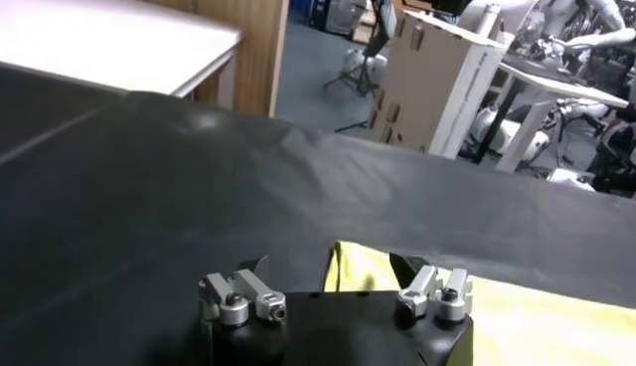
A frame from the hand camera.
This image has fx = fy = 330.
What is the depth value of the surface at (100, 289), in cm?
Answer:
19 cm.
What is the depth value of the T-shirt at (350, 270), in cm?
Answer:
23 cm.
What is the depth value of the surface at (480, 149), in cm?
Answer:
225 cm.
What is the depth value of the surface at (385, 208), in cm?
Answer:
31 cm.
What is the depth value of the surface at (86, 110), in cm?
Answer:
34 cm.
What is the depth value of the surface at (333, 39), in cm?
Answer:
503 cm.
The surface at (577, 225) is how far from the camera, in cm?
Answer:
It's roughly 37 cm from the lens.
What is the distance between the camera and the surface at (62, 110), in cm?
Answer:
Looks like 33 cm.
